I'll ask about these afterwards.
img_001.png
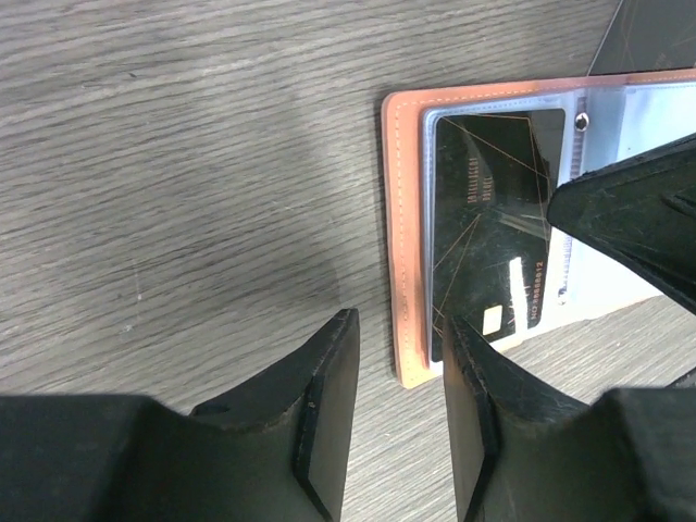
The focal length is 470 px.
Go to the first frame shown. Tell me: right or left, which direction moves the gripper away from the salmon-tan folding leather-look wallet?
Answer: left
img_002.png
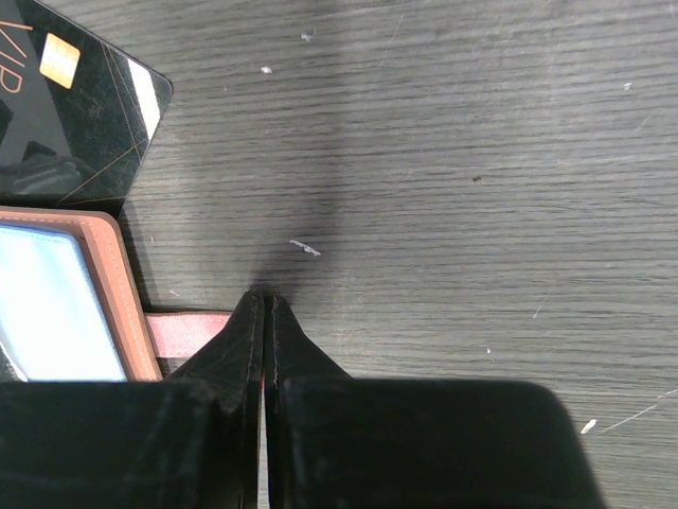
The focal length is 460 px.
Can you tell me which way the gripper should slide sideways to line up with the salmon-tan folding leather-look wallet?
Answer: left
